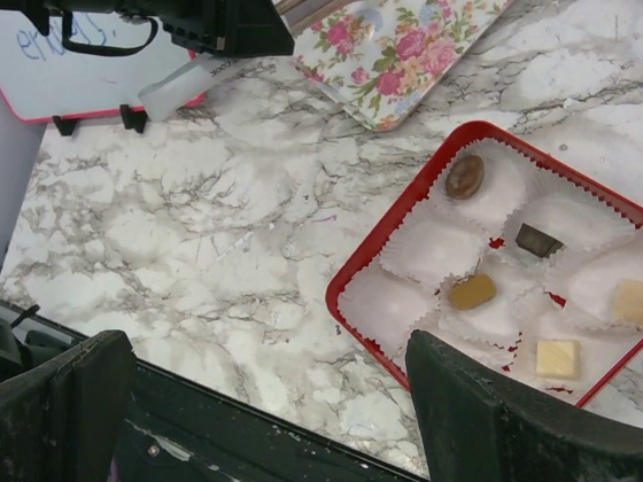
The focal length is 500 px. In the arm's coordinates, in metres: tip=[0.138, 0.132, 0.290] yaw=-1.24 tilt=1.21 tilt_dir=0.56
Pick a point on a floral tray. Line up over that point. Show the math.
Floral tray: pixel (377, 52)
Going straight down, the gripper lands at: (471, 387)
Gap right in the image ≈ -0.052 m
Gap up in the image ≈ 0.318 m
Image right, in the arm's axes = (cos(yaw), sin(yaw)) = (cos(-1.24), sin(-1.24)) = (0.325, -0.946)
Image up, in the arm's axes = (-sin(yaw), cos(yaw)) = (0.946, 0.325)
Move = gap right × image right + gap up × image up = -0.052 × (0.325, -0.946) + 0.318 × (0.946, 0.325) = (0.284, 0.153) m
New position = tip + move = (0.138, 0.132) + (0.284, 0.153) = (0.422, 0.285) m
Length of the move = √(0.284² + 0.153²) = 0.323 m
Lined up already (within 0.02 m)? 0.323 ≥ 0.02, so no
